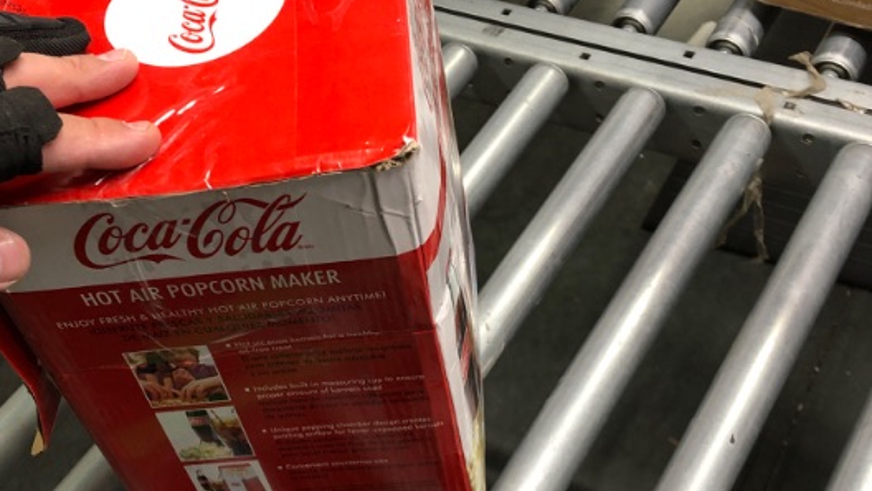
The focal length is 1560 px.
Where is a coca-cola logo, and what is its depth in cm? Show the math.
Location: (192, 233)
Opposite edges: (75, 248), (299, 222)
Size in pixels = √((299 - 75)² + (248 - 222)²) = 226 px
True size ≈ 10.3 cm
Distance from the camera = focal length × true size / size in pixels = 1560 × 10.3 / 226 = 71.1 cm
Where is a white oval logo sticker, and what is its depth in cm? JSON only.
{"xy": [197, 5], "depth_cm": 76.6}
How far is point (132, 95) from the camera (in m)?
0.738
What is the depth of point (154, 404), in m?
0.802
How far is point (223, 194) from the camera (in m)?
0.691
